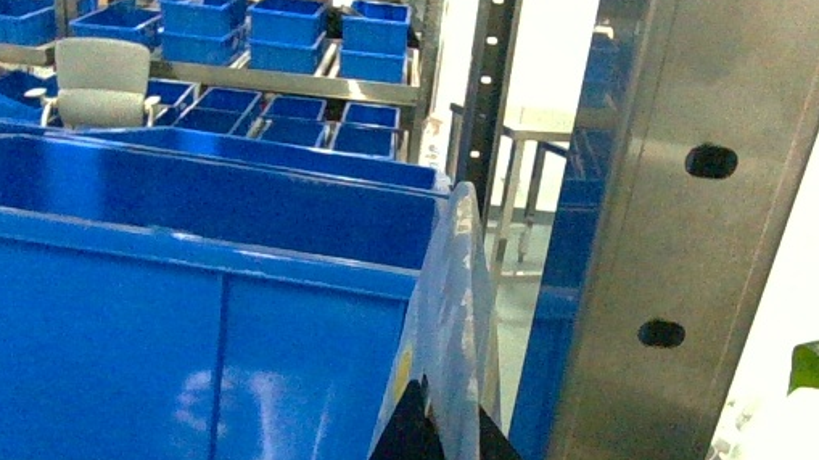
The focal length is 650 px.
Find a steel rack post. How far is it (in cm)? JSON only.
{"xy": [692, 221], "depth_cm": 16.8}
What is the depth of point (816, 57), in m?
0.160
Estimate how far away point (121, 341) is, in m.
0.364
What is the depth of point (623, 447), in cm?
19.3
